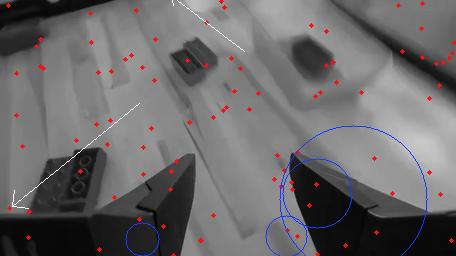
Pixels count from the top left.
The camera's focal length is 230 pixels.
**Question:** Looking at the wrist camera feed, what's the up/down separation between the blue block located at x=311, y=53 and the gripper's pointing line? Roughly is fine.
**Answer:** In the gripper's frame, the blue block located at x=311, y=53's up/down displacement from the approach line is 35 mm up.

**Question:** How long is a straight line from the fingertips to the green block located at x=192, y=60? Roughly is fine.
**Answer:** The Euclidean distance from the gripper fingertips to the green block located at x=192, y=60 is 291 mm.

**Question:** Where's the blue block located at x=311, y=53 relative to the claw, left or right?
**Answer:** Measured against the claw, the blue block located at x=311, y=53 lies right.

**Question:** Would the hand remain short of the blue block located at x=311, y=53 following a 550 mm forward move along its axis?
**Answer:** no

